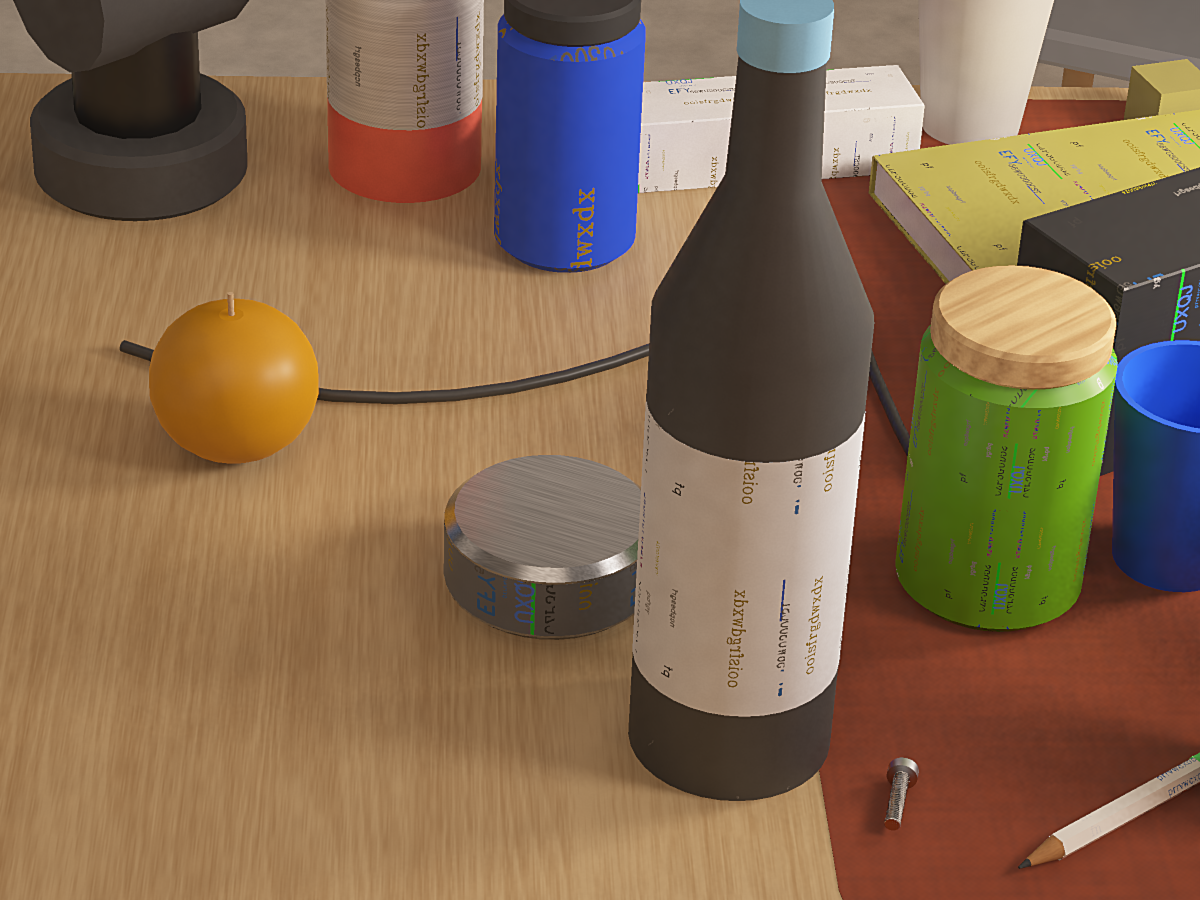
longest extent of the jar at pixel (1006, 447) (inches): 5.6
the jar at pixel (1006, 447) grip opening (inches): 2.9
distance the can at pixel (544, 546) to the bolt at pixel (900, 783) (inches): 6.7
